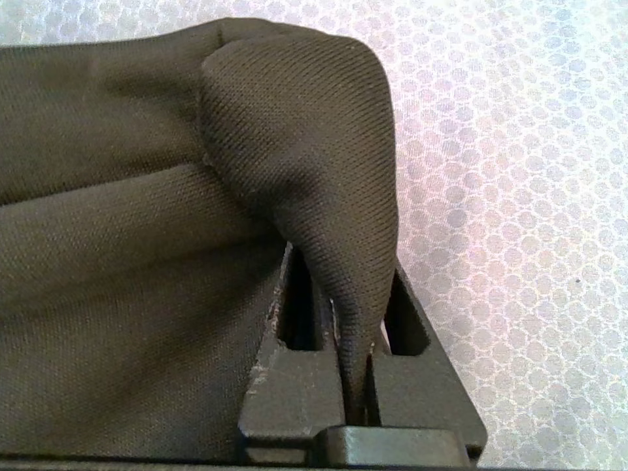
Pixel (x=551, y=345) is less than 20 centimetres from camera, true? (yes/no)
Yes
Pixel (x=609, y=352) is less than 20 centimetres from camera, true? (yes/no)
Yes
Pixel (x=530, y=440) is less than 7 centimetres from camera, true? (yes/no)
No
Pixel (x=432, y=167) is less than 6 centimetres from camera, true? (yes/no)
No
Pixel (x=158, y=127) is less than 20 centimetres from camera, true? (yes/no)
Yes
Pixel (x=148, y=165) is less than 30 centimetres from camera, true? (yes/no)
Yes
